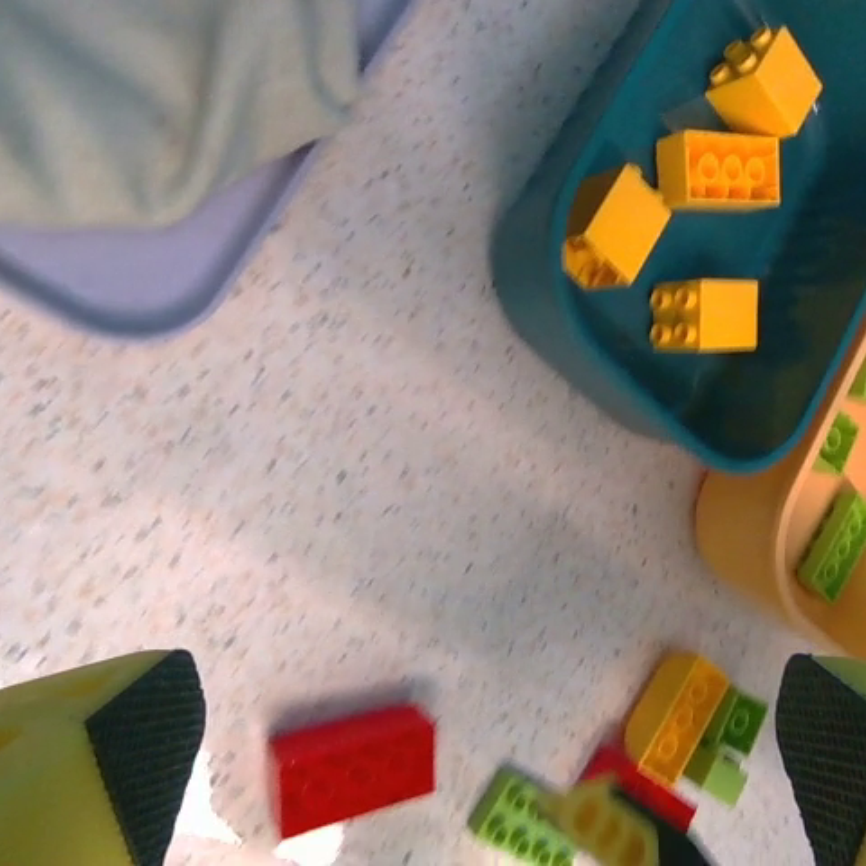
The forward distance from the fingertips along the tool axis to the yellow lego near (762,91) is 0.30 m.
The forward distance from the fingertips along the tool axis to the teal bin near (854,170) is 0.33 m.
The forward distance from the fingertips along the tool axis to the yellow brick near (686,690) is 0.19 m.
